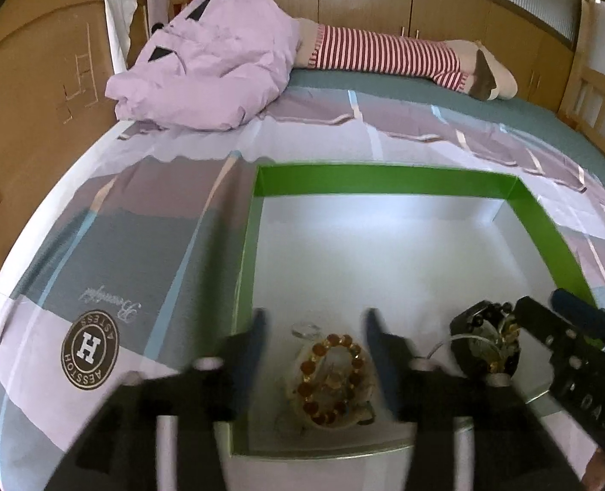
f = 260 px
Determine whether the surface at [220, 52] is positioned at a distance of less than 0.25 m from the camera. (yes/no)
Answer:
No.
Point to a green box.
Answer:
[379, 181]
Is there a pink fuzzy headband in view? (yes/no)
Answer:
No.
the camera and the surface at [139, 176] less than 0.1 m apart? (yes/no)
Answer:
No.
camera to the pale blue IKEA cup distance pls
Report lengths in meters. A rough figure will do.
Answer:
Not found.
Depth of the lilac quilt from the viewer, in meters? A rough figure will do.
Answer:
0.42
